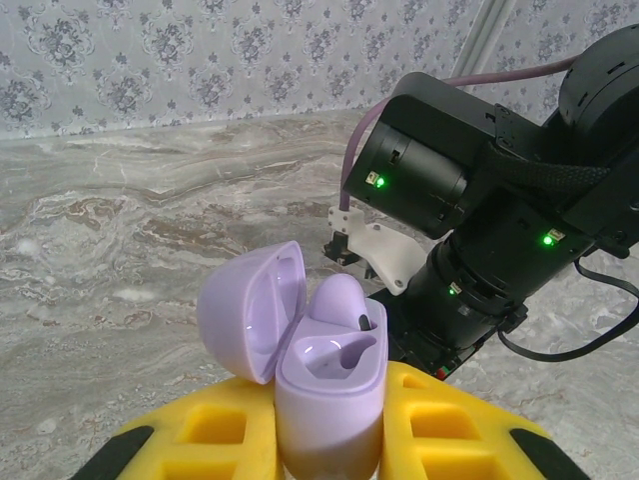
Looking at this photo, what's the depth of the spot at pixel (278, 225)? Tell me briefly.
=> Depth: 0.444 meters.
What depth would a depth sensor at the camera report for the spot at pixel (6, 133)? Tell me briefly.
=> 0.463 meters, roughly.
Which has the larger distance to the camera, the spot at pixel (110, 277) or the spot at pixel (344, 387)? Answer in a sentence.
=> That would be the spot at pixel (110, 277).
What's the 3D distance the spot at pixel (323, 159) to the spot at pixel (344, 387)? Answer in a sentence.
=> The distance is about 0.517 meters.
